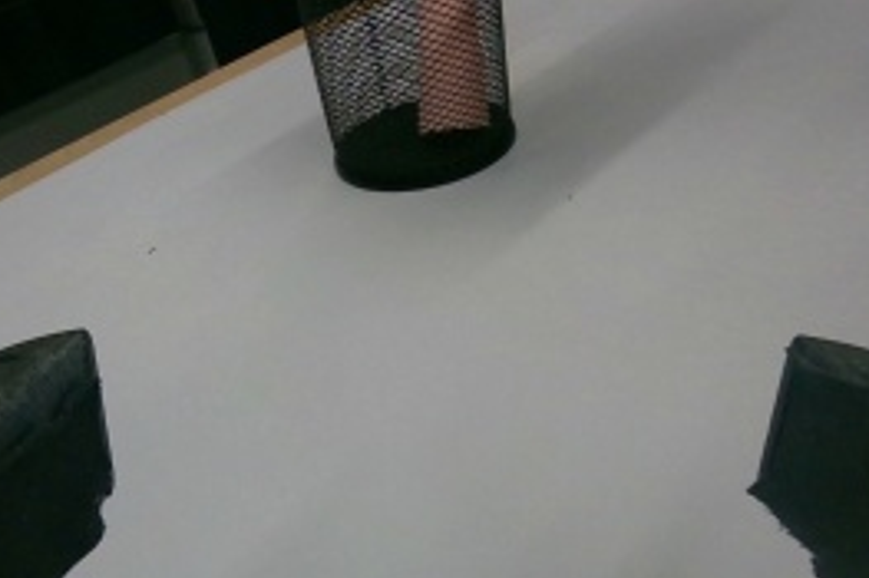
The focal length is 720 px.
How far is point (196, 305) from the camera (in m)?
0.27
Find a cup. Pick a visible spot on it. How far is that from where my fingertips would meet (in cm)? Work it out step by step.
Where the fingertips would meet: pixel (447, 406), depth ≈ 11.2 cm
Cup: pixel (394, 97), depth ≈ 29.5 cm
Ahead = object depth − fingertip depth = 29.5 − 11.2 = 18.3 cm
Right of the fingertips ≈ -0.5 cm
Down from the fingertips ≈ -12.4 cm
Total distance = √(ahead² + right² + down²) = √(18.3² + (-0.5)² + (-12.4)²) = 22.1 cm
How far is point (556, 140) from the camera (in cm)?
31.4
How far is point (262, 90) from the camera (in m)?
0.45
